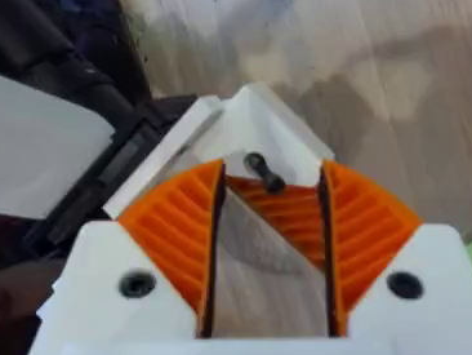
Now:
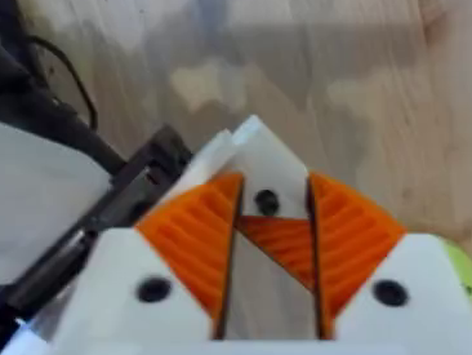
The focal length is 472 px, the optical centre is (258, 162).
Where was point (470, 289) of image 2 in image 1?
out of view
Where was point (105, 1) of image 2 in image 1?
out of view
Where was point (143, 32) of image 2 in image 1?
[218, 20]
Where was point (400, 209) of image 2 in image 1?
out of view
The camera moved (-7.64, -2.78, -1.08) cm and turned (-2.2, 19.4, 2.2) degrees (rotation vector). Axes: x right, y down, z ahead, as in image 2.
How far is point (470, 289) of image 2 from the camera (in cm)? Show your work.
In image 1: out of view, so can't triangulate
Depth ≈ 39.0 cm
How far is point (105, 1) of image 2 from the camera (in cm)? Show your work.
In image 1: out of view, so can't triangulate
Depth ≈ 35.5 cm
